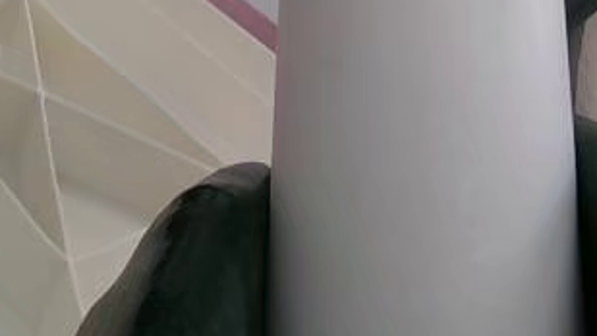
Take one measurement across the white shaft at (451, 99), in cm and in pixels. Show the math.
True size ≈ 3.1 cm
Edge pixels: (277, 99), (568, 99)
Size in the image = 568 - 277 = 291 px
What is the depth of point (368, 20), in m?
0.081
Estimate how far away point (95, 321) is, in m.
0.068
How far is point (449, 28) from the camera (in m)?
0.079
